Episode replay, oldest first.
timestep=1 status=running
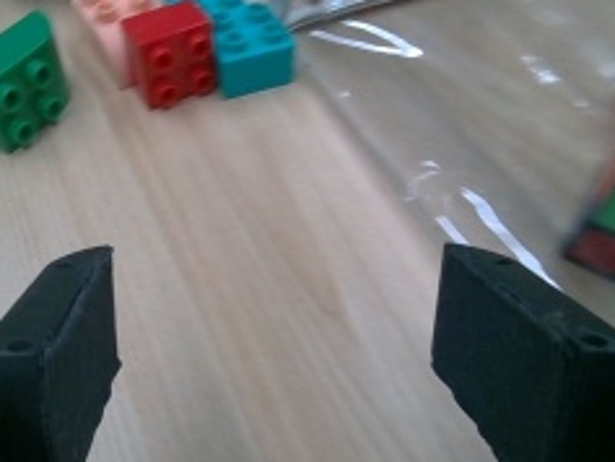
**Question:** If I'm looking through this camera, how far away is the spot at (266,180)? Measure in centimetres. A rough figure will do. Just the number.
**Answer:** 21

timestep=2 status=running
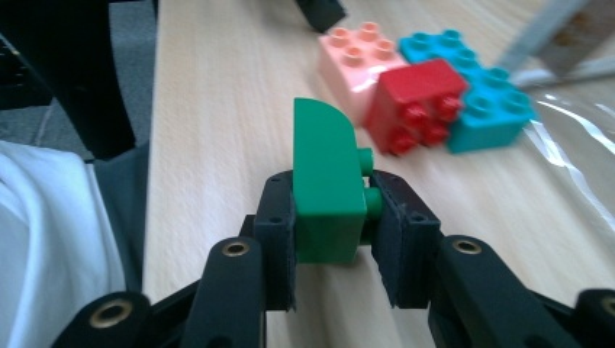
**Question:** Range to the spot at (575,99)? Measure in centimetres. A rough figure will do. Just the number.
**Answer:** 16

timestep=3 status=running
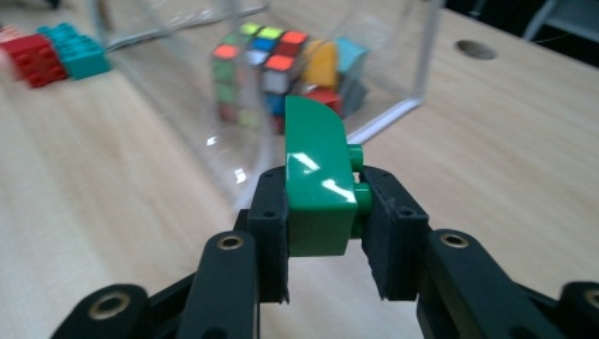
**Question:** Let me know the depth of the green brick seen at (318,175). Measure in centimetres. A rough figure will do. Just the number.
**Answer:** 9

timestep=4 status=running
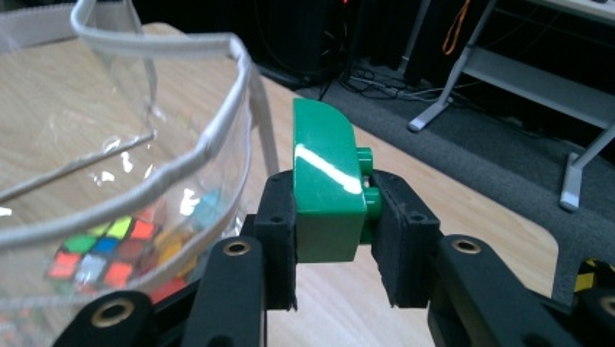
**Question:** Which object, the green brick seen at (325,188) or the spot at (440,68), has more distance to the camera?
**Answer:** spot at (440,68)

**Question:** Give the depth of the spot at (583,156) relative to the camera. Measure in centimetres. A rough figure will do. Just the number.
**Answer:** 149

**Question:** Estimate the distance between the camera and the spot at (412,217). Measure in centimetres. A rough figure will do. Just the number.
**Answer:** 7

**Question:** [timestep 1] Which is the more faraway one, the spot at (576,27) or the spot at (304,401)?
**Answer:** spot at (576,27)

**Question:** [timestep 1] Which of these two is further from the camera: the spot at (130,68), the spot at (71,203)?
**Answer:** spot at (130,68)

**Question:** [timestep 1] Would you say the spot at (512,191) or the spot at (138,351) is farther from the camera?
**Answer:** spot at (512,191)

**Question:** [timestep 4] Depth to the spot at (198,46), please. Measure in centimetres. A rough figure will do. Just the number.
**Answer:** 16

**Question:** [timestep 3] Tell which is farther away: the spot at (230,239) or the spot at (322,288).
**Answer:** spot at (322,288)

